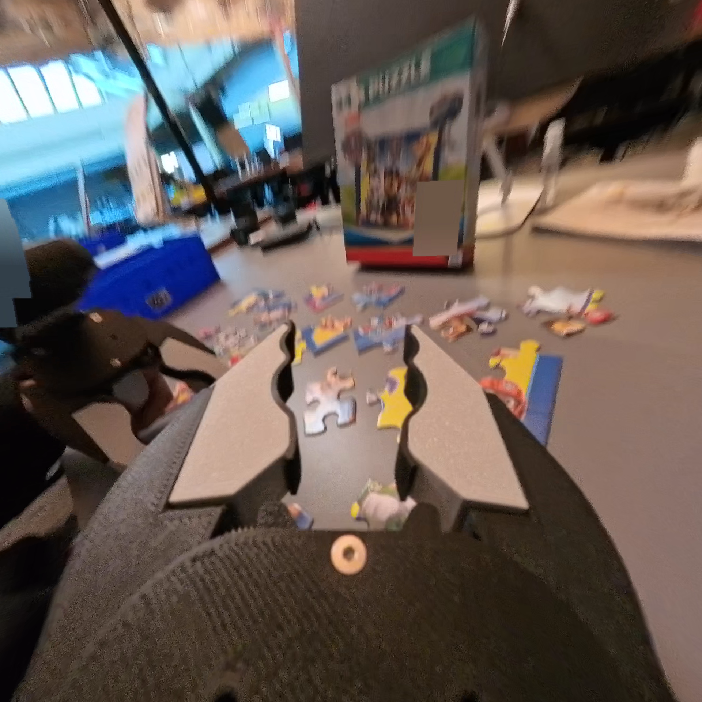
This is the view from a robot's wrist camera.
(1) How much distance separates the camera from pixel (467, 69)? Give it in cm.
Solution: Roughly 27.3 cm
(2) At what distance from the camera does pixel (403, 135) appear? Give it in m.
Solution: Roughly 0.333 m
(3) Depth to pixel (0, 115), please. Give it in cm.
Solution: Roughly 383.6 cm
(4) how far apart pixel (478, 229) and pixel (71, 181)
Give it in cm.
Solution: Roughly 607.4 cm
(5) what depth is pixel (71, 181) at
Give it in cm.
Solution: Roughly 420.8 cm
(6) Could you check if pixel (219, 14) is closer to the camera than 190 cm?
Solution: No
